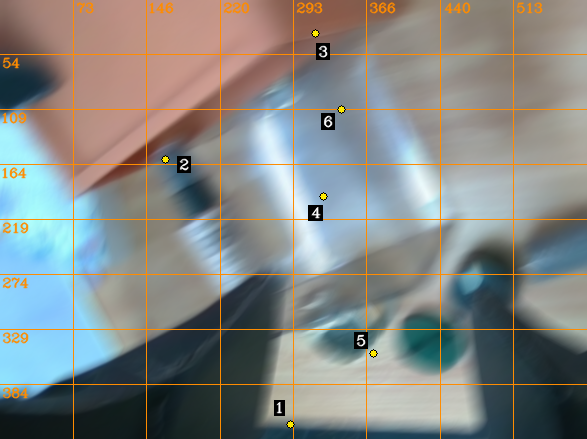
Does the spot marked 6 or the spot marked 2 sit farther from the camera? the spot marked 6
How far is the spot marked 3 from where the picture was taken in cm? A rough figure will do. 23 cm
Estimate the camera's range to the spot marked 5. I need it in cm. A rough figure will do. 44 cm
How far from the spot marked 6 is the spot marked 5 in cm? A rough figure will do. 20 cm
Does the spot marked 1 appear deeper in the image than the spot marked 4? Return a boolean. true
